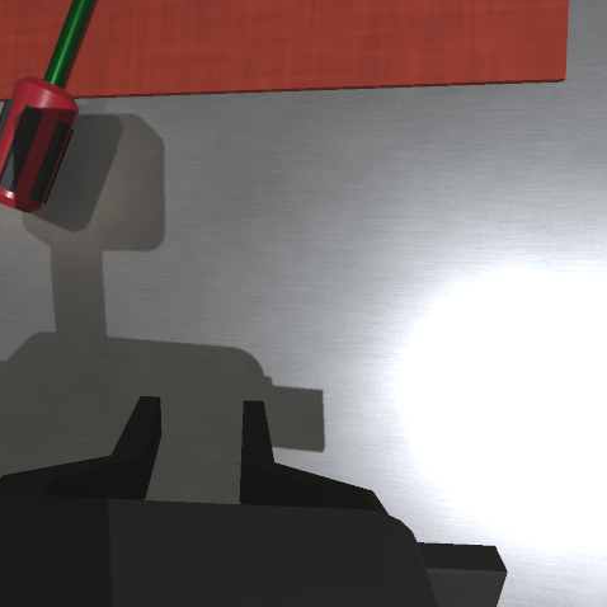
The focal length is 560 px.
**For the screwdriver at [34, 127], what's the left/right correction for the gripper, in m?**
0.060 m left

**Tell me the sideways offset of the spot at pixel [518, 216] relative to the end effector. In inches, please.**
3.7 in right

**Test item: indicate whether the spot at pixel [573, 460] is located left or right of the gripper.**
right

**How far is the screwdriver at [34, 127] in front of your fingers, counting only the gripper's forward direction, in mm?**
approx. 77 mm

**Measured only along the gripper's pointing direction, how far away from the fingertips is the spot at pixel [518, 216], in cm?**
approx. 6.0 cm

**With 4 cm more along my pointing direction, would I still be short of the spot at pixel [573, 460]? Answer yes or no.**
no

